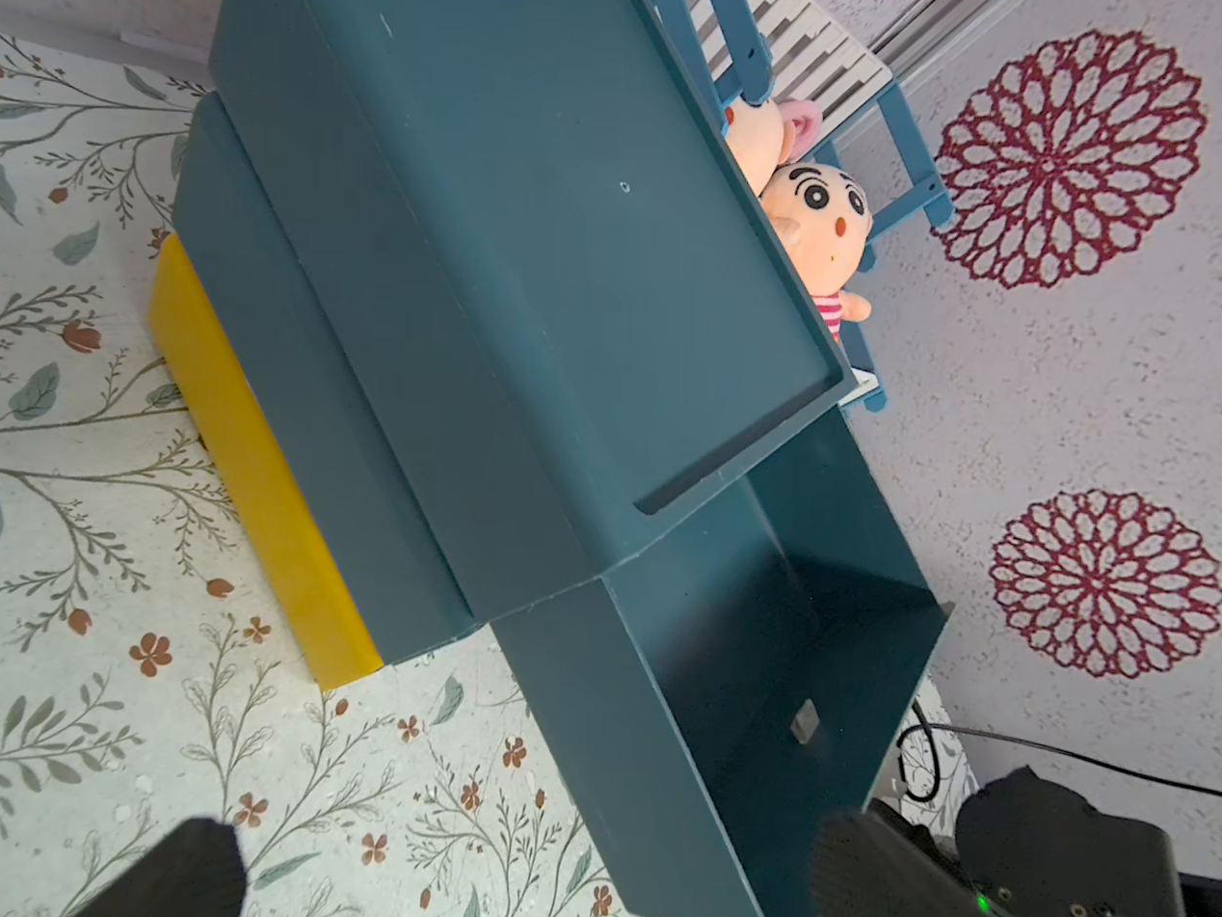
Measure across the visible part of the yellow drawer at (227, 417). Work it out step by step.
Actual span ≈ 19.3 cm
Edges: (157, 271), (354, 681)
Apparent span = √((354 − 157)² + (681 − 271)²) = 455 px
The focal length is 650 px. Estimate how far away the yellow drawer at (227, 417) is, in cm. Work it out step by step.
Distance = focal length × actual span / apparent span = 650 × 19.3 / 455 = 27.6 cm
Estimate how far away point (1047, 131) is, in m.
0.618
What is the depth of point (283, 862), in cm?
28.9
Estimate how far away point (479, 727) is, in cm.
36.5
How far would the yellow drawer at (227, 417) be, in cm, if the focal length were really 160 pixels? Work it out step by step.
Distance = focal length × actual span / apparent span = 160 × 19.3 / 455 = 6.8 cm
